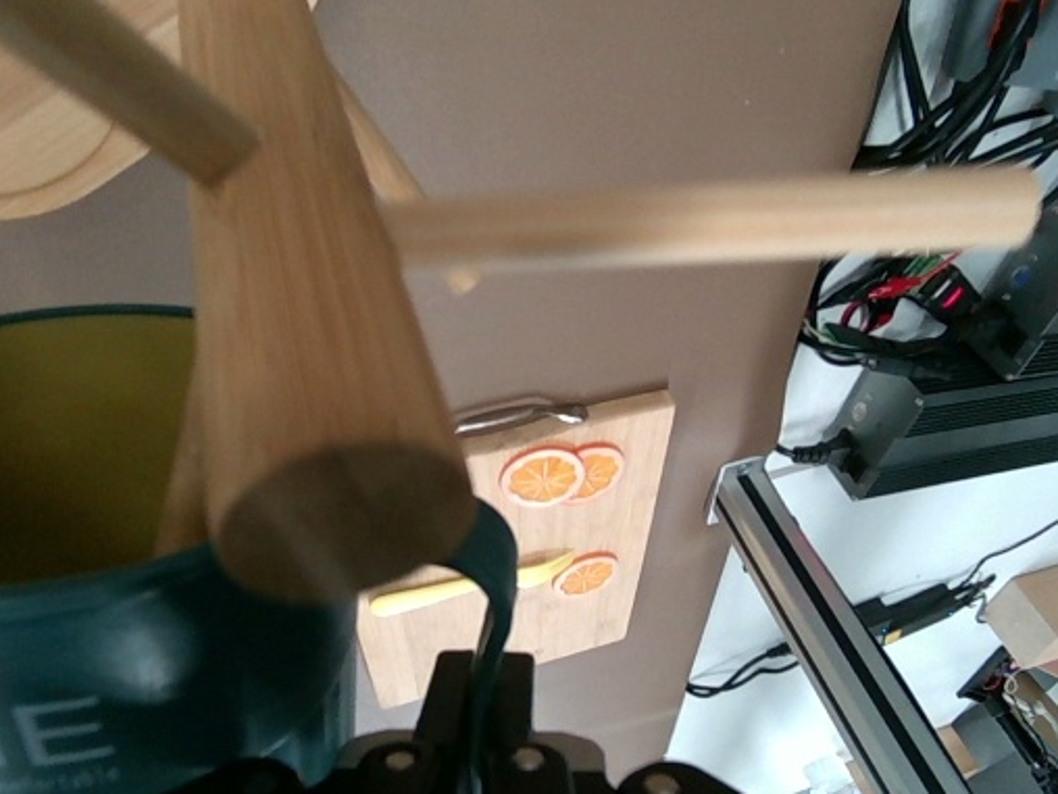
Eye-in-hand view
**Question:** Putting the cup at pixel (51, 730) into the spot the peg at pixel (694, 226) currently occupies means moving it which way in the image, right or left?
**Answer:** Right.

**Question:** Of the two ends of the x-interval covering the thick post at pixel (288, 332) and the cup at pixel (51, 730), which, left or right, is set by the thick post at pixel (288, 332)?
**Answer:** Right.

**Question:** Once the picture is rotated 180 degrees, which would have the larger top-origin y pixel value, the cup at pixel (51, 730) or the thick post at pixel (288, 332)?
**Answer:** The thick post.

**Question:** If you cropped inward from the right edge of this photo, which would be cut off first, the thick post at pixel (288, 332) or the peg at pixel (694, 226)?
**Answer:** The peg.

